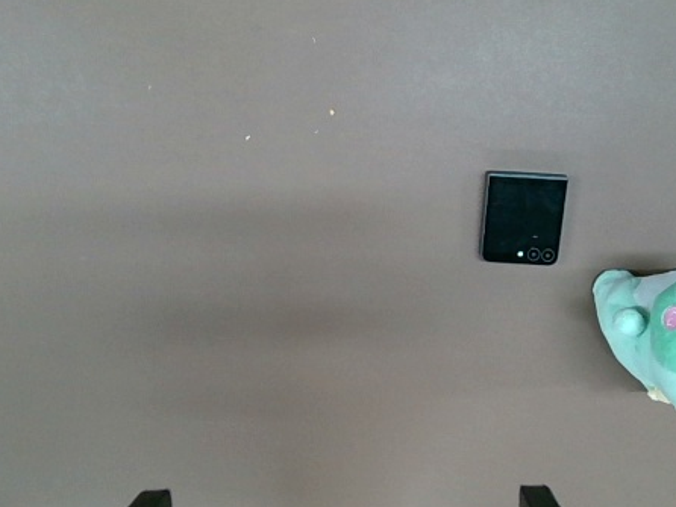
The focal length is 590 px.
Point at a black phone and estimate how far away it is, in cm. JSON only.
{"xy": [525, 200], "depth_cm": 53.0}
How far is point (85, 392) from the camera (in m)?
0.61
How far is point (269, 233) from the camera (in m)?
0.56
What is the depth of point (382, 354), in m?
0.58
